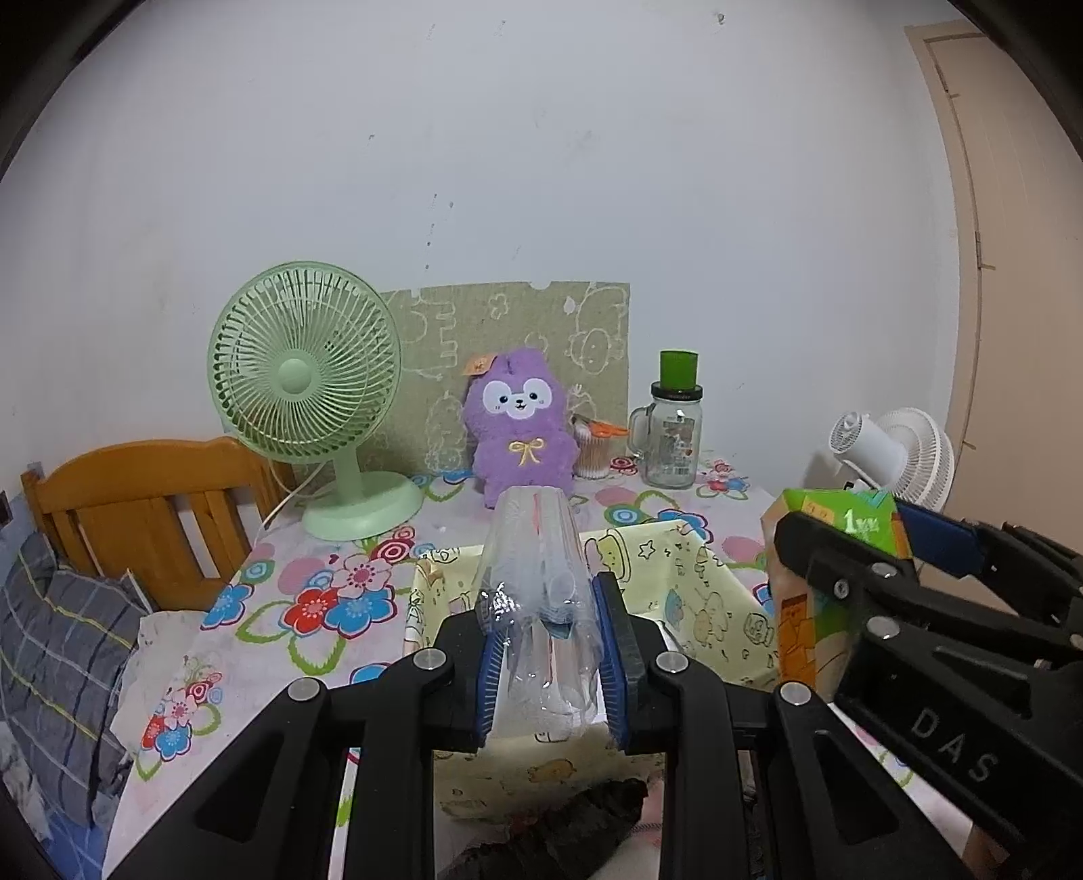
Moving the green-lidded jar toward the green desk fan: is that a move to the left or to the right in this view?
Left
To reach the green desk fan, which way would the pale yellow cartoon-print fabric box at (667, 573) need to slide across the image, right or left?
Left
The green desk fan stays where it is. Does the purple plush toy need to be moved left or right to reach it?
Left
